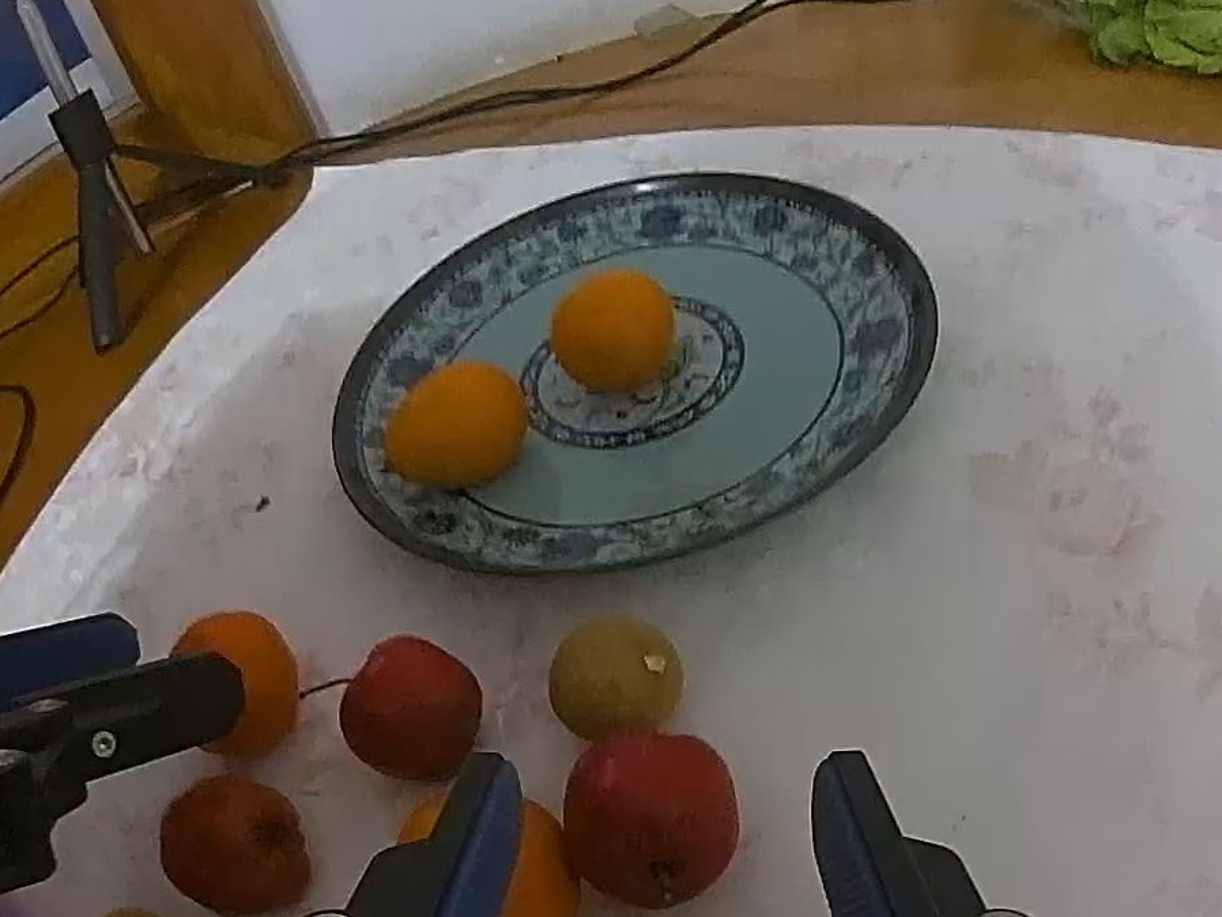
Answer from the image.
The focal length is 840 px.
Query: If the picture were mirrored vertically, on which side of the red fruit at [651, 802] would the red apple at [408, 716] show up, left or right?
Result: left
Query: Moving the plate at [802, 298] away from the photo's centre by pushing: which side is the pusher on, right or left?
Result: left
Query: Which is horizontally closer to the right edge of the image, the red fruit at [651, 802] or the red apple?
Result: the red fruit
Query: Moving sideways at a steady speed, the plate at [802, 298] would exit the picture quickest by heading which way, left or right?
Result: right
